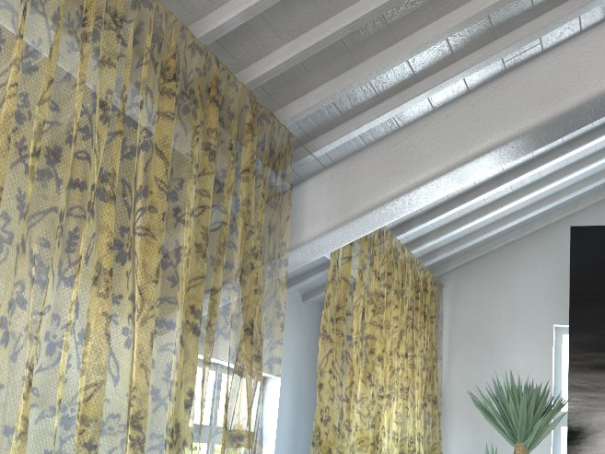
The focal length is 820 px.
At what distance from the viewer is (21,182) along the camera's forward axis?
7.08 metres

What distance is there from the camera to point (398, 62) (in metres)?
3.85

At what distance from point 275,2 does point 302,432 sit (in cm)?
406

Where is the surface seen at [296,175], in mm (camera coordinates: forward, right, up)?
(4624, -39, 289)

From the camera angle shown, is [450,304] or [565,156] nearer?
[565,156]

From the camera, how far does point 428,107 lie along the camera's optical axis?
4479 millimetres

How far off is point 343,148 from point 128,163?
3852mm

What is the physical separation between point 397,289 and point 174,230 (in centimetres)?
1007

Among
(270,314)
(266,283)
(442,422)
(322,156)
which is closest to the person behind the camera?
(322,156)

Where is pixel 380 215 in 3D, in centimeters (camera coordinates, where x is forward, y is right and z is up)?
(403, 38, 5)

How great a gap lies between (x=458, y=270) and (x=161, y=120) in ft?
20.2

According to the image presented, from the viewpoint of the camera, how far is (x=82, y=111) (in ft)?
23.7

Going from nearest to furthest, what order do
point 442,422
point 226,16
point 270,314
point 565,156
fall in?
point 226,16, point 565,156, point 442,422, point 270,314

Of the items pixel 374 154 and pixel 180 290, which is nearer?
pixel 374 154

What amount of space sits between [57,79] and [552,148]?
4446 mm

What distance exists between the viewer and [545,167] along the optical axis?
5.67 metres

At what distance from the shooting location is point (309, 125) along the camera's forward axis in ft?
13.8

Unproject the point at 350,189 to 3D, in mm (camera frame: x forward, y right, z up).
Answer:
(3979, 228, 181)

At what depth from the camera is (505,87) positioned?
3.84 metres

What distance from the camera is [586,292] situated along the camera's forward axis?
502 centimetres

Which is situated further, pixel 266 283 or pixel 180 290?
pixel 266 283

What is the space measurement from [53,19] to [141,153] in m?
1.51

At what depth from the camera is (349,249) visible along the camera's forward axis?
15.2 meters
